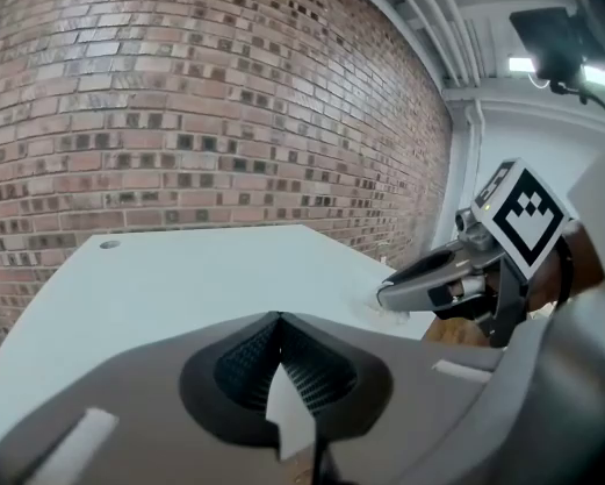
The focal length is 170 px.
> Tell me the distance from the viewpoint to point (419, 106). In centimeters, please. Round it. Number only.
120
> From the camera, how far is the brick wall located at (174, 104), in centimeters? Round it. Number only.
34
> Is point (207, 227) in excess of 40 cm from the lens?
yes
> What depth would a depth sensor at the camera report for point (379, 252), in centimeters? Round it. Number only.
142
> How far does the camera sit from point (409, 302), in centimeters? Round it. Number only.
16
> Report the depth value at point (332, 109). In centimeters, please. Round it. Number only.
68
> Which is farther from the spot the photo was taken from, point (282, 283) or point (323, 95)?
point (323, 95)
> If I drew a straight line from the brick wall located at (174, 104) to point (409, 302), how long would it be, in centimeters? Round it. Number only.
69
